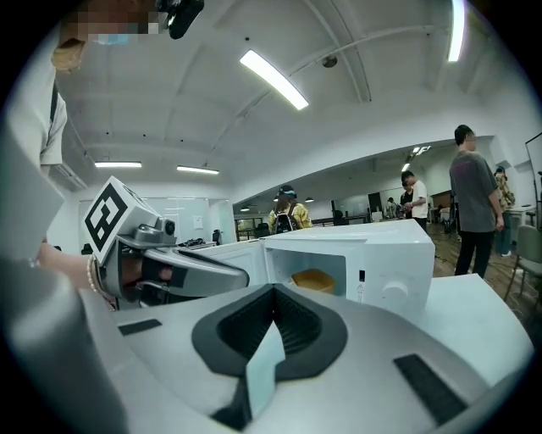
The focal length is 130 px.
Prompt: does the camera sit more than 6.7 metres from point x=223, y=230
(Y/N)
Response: N

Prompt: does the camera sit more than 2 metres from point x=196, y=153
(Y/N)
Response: Y

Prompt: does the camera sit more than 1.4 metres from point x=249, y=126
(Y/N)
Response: Y

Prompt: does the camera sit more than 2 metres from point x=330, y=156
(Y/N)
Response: Y

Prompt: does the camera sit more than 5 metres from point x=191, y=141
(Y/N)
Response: N

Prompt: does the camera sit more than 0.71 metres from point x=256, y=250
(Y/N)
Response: N

